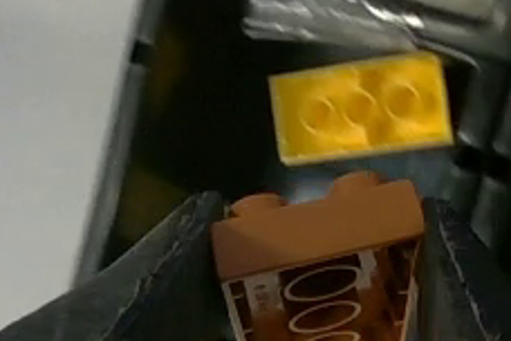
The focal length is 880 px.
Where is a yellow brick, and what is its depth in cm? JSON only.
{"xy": [361, 108], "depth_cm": 31.0}
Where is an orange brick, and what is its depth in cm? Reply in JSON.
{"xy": [319, 310], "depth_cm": 15.3}
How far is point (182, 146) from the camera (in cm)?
31.1
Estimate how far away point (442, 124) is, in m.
0.299
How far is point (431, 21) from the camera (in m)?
0.240
